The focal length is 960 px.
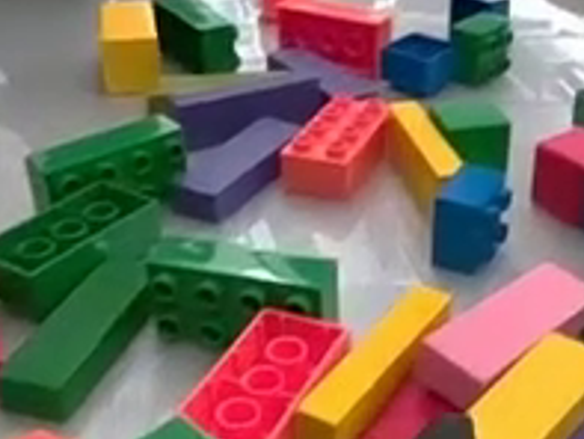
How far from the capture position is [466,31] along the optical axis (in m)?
0.526

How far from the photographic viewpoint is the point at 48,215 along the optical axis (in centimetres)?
38.2

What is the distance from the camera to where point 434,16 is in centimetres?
63.7

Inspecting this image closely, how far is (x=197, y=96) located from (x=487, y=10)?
0.195 m

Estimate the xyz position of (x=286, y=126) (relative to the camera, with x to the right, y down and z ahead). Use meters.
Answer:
(-0.001, -0.043, 0.464)

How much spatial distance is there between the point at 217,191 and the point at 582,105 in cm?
18.6

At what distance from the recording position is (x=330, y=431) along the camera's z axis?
278 mm

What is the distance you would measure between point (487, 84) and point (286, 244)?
19.9 cm

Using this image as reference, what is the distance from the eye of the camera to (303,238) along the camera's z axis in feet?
1.313

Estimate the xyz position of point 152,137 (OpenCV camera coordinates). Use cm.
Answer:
(-5.6, -3.3, 42.3)

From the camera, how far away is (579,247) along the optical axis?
1.260ft

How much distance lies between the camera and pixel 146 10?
1.825 feet

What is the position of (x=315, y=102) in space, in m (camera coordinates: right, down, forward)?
(0.014, -0.058, 0.493)

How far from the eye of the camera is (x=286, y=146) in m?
0.450

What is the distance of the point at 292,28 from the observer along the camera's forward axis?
0.565 meters
